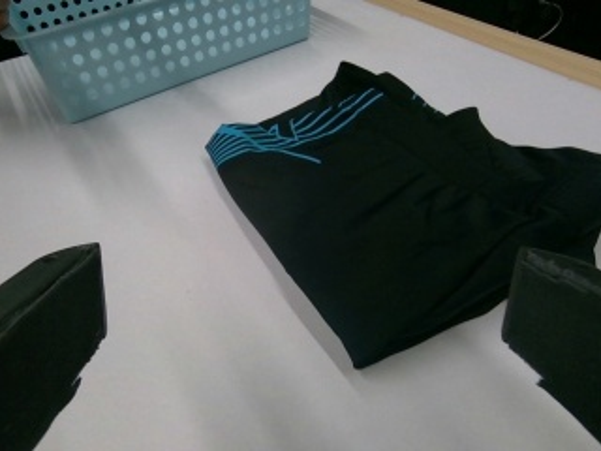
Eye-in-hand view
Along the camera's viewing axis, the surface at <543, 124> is 330 millimetres out.
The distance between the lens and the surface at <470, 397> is 188 millimetres.
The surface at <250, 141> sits 286 millimetres from the camera.
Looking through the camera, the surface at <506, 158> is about 268 millimetres away.
